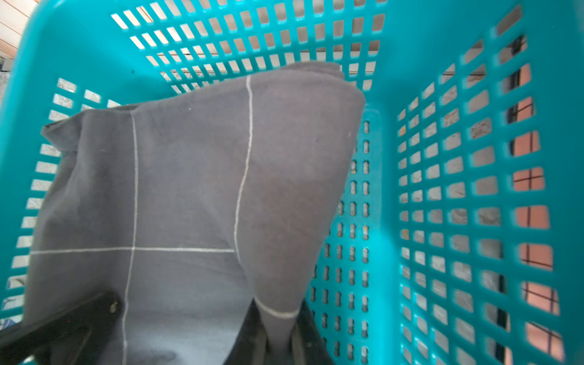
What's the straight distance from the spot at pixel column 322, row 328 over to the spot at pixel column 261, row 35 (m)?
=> About 0.147 meters
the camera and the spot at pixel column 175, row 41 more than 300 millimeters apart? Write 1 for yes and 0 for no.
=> 0
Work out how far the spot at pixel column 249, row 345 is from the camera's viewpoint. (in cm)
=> About 6.2 centimeters
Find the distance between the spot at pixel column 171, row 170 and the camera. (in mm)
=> About 107 millimeters
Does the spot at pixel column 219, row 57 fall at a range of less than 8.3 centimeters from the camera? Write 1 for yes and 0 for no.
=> 0
